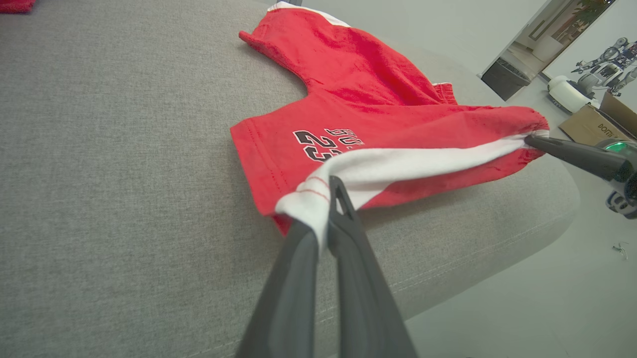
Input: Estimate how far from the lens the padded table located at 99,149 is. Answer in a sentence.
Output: The camera sees the padded table located at 99,149 at a depth of 6.3 inches.
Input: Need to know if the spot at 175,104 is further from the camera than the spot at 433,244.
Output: no
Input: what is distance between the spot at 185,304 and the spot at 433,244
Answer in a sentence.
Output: A string stretched from the spot at 185,304 to the spot at 433,244 would measure 8.7 inches.
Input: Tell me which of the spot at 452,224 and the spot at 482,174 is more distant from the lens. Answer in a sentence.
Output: Of the spot at 452,224 and the spot at 482,174, the more remote from the camera is the spot at 452,224.
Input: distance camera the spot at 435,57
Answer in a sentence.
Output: The camera's distance to the spot at 435,57 comes out to 22.6 inches.
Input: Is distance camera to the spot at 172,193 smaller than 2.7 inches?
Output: no
